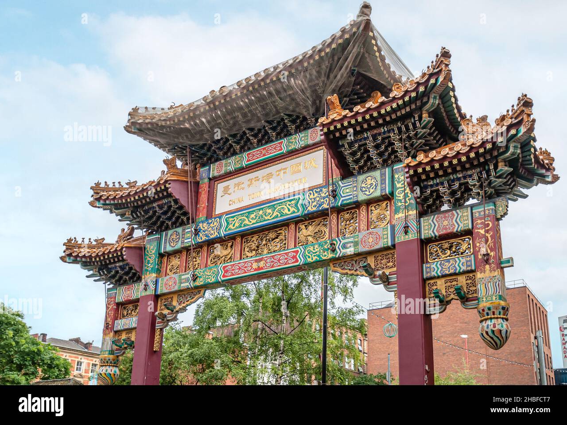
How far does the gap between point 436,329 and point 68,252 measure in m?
22.9

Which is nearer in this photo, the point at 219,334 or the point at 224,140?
the point at 224,140

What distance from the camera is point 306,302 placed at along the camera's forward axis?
18.8 m

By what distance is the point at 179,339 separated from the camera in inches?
745

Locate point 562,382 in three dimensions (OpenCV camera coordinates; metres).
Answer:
(16.32, 9.93, 32.44)

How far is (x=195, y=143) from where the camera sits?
1196cm

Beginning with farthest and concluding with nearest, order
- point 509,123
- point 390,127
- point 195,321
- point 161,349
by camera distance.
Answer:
1. point 195,321
2. point 161,349
3. point 390,127
4. point 509,123

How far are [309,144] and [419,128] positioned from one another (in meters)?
2.29

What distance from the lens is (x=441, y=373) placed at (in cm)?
2941

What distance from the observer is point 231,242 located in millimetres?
10970

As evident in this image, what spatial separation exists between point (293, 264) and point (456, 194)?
2.99 metres

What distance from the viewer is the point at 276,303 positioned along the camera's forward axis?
18.9 m

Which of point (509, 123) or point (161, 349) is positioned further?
point (161, 349)

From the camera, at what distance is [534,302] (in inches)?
1172

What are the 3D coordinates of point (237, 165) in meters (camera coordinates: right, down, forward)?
(-0.95, -0.97, 11.42)

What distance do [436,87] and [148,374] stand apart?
7643mm

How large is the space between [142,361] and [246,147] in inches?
190

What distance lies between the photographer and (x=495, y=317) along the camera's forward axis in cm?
750

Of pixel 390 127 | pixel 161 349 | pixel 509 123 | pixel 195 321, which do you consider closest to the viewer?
pixel 509 123

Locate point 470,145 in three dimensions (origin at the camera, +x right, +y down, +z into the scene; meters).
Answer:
(2.69, -0.97, 7.99)

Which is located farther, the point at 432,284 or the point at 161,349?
the point at 161,349

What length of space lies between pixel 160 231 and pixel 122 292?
163 centimetres

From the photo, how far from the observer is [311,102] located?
10.3m
